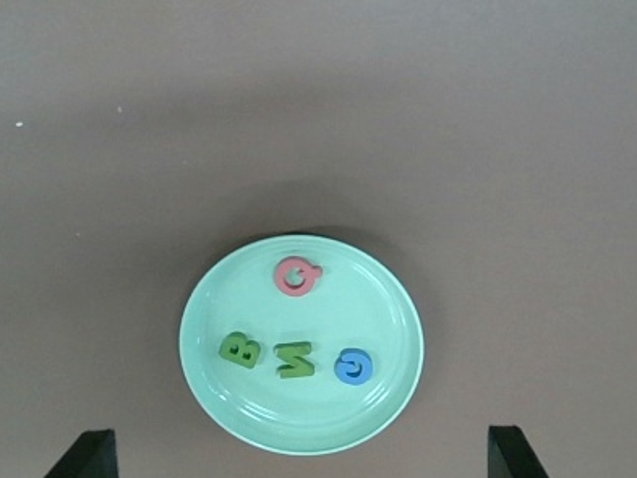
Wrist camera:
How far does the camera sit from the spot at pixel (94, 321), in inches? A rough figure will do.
21in
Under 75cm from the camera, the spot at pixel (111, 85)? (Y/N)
Y
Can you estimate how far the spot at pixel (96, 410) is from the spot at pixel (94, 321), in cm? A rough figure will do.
9cm
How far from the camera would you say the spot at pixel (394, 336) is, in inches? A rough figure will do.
21in
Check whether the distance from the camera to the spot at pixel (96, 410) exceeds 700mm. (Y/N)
N
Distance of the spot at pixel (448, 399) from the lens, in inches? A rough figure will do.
22in
